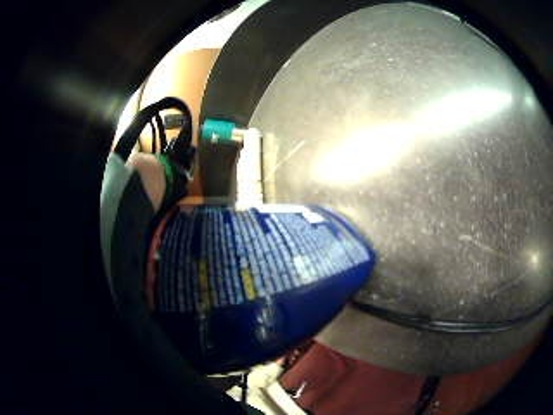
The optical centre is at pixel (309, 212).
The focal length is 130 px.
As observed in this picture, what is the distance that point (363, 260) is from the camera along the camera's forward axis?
0.072 m

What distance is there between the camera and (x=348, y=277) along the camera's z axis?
61 mm

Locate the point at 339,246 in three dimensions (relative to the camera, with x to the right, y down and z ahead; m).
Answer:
(0.018, 0.020, 0.074)

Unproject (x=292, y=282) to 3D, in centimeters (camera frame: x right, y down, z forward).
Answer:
(-0.6, 2.8, 4.7)

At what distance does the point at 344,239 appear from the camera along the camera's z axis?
0.081 metres

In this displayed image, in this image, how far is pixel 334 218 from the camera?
0.312 feet

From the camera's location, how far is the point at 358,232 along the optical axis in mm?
93

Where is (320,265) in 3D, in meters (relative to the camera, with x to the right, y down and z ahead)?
(0.005, 0.025, 0.059)

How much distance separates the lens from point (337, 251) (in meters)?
0.071

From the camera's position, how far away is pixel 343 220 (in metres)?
0.099

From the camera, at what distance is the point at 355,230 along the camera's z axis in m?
0.093

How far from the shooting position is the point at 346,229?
0.090m
